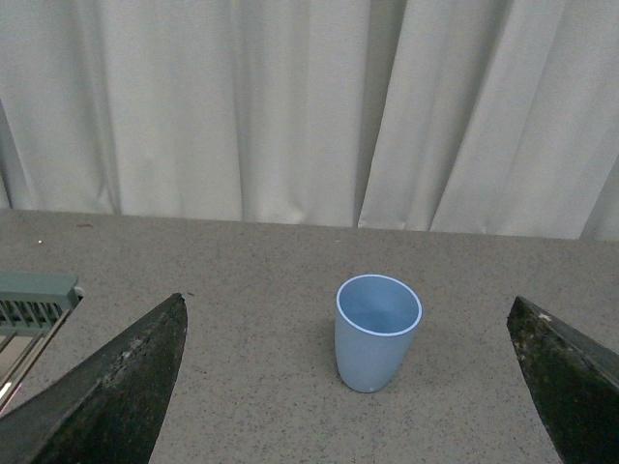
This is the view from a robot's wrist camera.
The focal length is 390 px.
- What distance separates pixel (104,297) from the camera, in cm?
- The camera is 49.1 cm from pixel (104,297).
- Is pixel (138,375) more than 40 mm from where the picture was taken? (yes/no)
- Yes
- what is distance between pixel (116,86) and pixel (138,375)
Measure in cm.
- About 57.6 cm, straight-line.
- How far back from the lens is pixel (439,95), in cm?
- Roughly 54.5 cm from the viewpoint.
